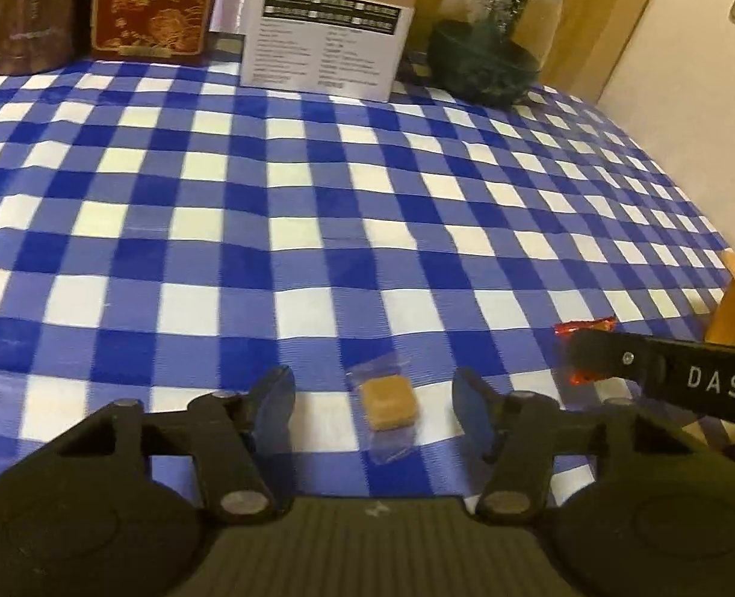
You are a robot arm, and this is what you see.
Point (330, 336) and the white carton seen at (331, 17) differ in depth, and the closer of them is point (330, 336).
As the crow flies, point (239, 345) to the white carton seen at (331, 17) is 0.265 m.
The estimated depth of point (392, 21) from the camera is 0.309 m.
In camera coordinates, point (76, 124) has a depth of 0.244 m.
